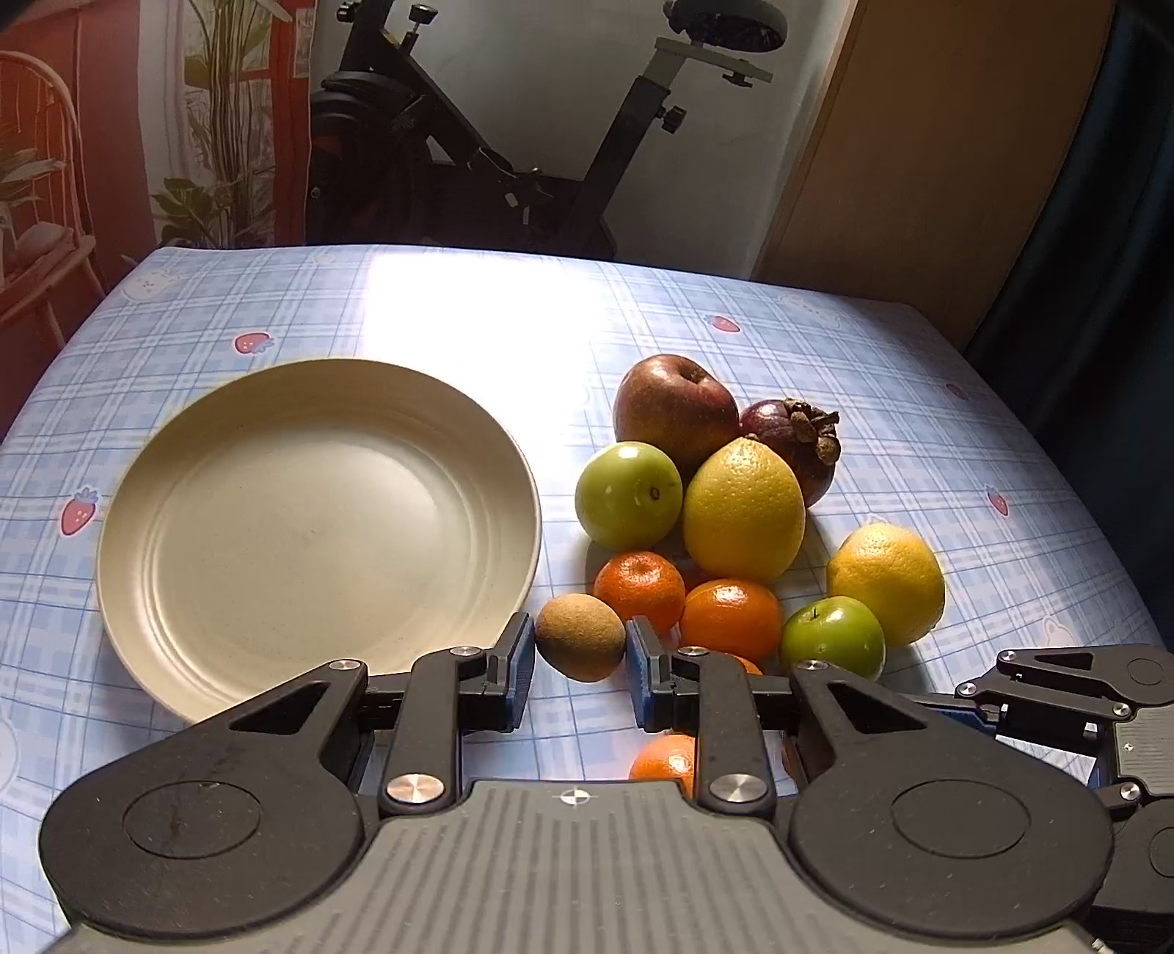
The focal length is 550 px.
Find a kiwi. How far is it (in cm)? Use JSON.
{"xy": [580, 637], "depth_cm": 14.2}
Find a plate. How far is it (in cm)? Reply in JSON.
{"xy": [146, 587], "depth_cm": 17.2}
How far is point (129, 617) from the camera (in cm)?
15.5
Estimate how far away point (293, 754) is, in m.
0.063
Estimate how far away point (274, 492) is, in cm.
22.7
